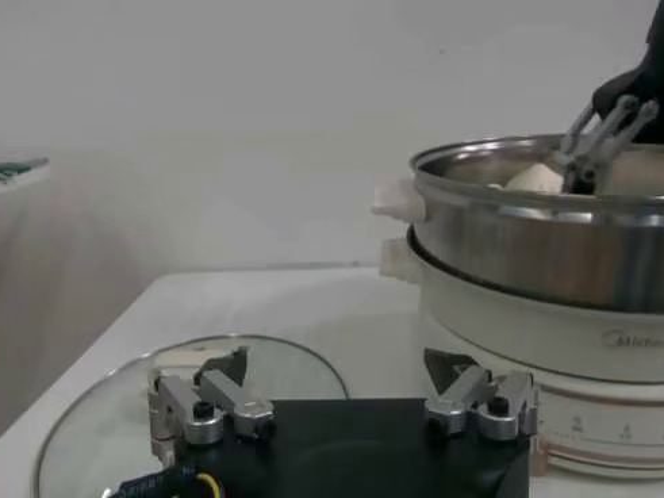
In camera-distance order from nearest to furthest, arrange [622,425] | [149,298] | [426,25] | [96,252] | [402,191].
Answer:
[622,425] < [402,191] < [426,25] < [149,298] < [96,252]

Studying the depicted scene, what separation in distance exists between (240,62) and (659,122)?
21.09 inches

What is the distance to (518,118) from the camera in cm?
66.0

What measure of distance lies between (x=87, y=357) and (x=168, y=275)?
249 mm

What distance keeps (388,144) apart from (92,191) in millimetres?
491

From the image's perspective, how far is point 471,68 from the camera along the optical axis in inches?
25.16

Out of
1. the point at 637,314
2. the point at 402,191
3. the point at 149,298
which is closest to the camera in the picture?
the point at 637,314

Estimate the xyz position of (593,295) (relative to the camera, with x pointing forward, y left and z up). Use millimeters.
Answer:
(278, -161, -29)

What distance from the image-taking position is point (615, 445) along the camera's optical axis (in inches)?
12.20

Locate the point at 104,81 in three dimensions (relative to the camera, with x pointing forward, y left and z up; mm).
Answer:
(661, 346, 254)

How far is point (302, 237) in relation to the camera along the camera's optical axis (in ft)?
2.423

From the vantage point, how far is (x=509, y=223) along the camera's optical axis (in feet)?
0.962

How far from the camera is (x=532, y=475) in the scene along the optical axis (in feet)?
1.120

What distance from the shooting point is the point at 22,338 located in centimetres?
82.6

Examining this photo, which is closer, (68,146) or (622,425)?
(622,425)

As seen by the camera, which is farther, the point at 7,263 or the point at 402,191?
the point at 7,263

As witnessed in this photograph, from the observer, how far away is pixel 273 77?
0.653 metres

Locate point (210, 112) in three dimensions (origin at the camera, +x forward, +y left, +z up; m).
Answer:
(0.673, 0.187, 0.208)

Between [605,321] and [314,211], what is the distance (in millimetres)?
495

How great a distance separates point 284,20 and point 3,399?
916 millimetres

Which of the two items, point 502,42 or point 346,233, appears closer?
point 502,42

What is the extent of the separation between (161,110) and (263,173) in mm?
182

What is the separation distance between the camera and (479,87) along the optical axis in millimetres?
648
